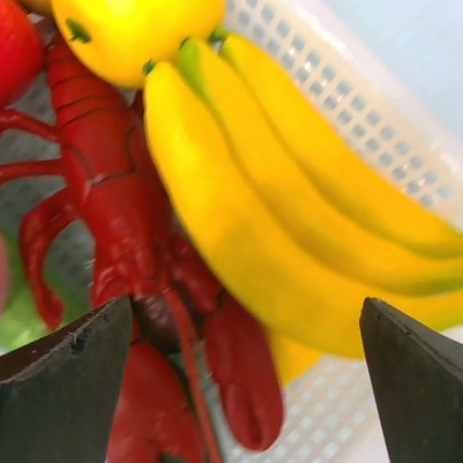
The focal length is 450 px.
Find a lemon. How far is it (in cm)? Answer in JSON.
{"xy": [134, 15], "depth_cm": 19.1}
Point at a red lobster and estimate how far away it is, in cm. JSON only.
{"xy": [122, 231], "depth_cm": 21.3}
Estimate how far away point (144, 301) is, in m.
0.218
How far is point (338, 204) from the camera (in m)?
0.215
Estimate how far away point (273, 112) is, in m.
0.213
